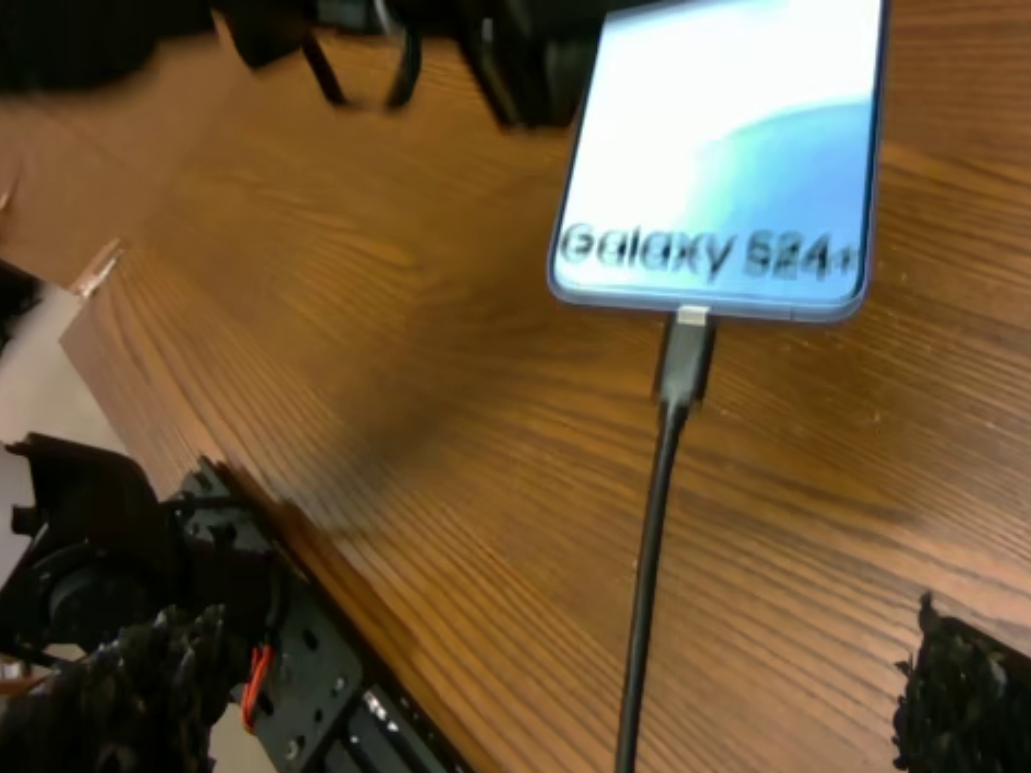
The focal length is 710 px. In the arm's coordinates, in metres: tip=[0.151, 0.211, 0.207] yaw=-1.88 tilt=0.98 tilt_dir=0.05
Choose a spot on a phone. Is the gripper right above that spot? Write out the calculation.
Phone: pixel (719, 200)
Spot straight below the gripper: (846, 710)
Offset right in the image ≈ 0.016 m (measured in the arm's xy plane; from this camera angle, the point appears left of the landing spot)
Offset up in the image ≈ 0.104 m
Image right, in the arm's axes = (cos(yaw), sin(yaw)) = (cos(-1.88), sin(-1.88)) = (-0.304, -0.953)
Image up, in the arm's axes = (-sin(yaw), cos(yaw)) = (0.953, -0.304)
Move = offset right · image right + offset up · image up = 0.016 · (-0.304, -0.953) + 0.104 · (0.953, -0.304) = (0.094, -0.047) m
Target = tip + move = (0.151, 0.211) + (0.094, -0.047) = (0.245, 0.164) m
Length of the move = √(0.094² + (-0.047)²) = 0.105 m
Lined up (within 0.02 m)? 0.105 ≥ 0.02, so no
